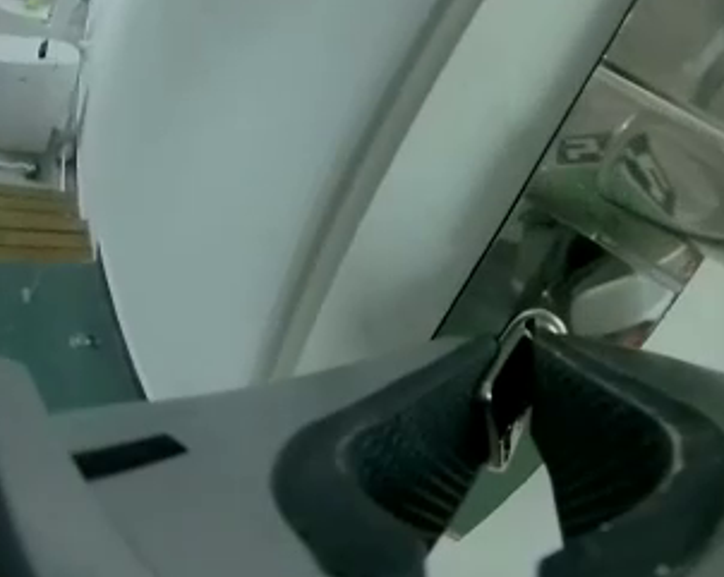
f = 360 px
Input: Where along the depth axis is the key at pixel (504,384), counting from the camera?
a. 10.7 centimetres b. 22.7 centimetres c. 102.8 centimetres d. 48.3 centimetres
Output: a
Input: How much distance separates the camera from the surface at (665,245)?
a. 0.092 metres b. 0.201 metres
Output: a
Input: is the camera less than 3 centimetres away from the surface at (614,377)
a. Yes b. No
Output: b
